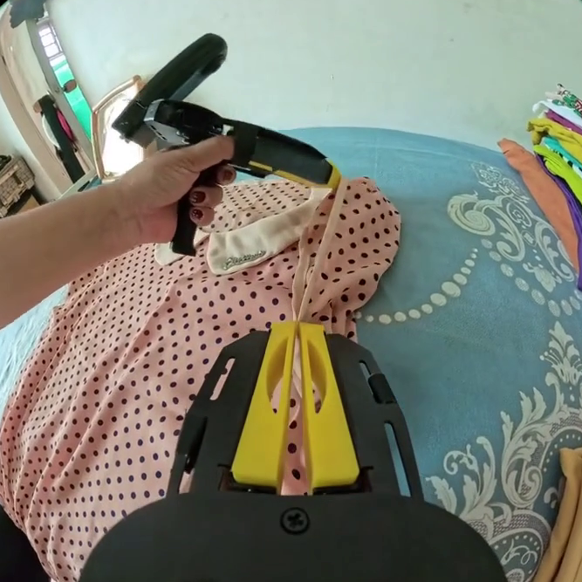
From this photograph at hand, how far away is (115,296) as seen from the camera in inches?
12.54

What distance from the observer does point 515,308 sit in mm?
183

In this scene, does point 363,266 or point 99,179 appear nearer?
point 363,266

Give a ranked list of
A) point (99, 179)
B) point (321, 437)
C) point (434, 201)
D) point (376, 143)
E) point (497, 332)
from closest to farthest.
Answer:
1. point (321, 437)
2. point (497, 332)
3. point (434, 201)
4. point (376, 143)
5. point (99, 179)

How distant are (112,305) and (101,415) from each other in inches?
6.82

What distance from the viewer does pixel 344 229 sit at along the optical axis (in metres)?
0.245

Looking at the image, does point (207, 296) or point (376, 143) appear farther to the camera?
point (376, 143)

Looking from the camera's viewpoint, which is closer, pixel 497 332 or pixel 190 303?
pixel 497 332

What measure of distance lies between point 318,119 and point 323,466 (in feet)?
2.363

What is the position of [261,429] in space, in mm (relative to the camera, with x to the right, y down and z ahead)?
(-9, 41, 65)

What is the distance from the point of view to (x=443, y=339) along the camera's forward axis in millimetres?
184

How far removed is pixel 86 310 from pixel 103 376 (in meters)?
0.163

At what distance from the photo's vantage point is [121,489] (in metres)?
0.143

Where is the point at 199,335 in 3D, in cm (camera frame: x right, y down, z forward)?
(-9.3, 4.3, 23.4)

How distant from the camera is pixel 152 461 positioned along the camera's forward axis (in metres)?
0.159

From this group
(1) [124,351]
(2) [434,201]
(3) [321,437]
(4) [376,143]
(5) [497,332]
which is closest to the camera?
(3) [321,437]

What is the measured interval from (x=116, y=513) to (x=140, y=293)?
0.271m

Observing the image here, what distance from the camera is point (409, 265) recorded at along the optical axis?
0.796ft

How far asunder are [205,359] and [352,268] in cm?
16.6

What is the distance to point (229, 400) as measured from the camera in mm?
74

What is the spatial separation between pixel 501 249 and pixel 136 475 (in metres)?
0.459

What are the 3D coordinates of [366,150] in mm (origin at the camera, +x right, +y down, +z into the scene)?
(141, -277, 429)

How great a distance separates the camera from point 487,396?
14.3 cm
